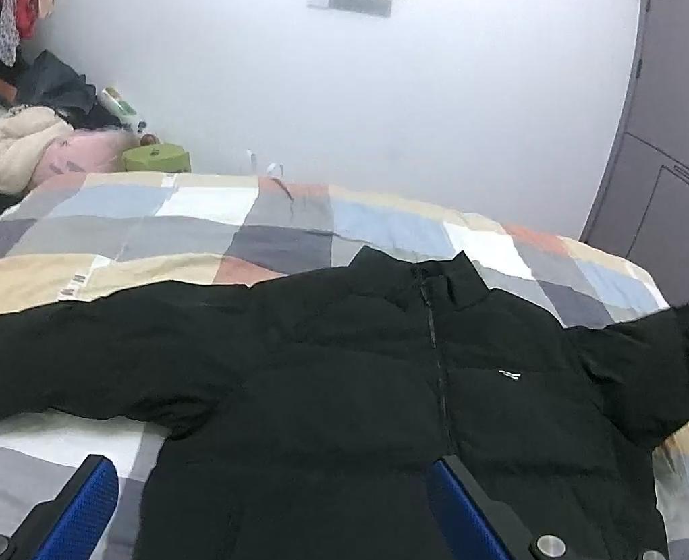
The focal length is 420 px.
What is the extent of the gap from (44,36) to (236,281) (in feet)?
6.265

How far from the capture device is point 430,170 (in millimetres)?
1909

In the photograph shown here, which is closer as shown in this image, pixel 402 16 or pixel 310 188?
pixel 310 188

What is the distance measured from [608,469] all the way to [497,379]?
0.647 feet

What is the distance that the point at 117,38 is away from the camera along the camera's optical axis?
1476mm

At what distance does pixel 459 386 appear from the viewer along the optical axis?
49.3cm

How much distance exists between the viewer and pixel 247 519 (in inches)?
12.06

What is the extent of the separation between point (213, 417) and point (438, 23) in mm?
1811

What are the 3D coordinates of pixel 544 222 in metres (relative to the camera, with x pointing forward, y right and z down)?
(2.030, 1.079, -0.333)

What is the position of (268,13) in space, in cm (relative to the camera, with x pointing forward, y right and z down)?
(150.7, -26.7, -117.2)

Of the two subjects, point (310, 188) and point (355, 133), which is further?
point (355, 133)

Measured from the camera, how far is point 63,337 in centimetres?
39.3

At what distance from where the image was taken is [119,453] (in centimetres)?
35.2

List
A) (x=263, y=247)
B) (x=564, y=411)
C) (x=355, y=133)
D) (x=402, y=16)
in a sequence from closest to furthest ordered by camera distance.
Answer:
(x=564, y=411)
(x=263, y=247)
(x=402, y=16)
(x=355, y=133)

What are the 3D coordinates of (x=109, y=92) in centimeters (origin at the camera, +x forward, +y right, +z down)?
(158.5, -104.3, -94.0)

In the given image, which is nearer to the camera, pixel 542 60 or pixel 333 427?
pixel 333 427

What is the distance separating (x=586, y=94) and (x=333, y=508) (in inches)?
84.38

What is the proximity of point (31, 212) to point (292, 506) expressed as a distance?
88.4 centimetres

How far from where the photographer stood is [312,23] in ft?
5.067

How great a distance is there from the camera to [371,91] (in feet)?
5.631

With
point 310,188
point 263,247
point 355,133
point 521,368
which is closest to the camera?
point 521,368

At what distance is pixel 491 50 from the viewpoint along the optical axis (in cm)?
159.4

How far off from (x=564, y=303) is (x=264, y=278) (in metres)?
0.597
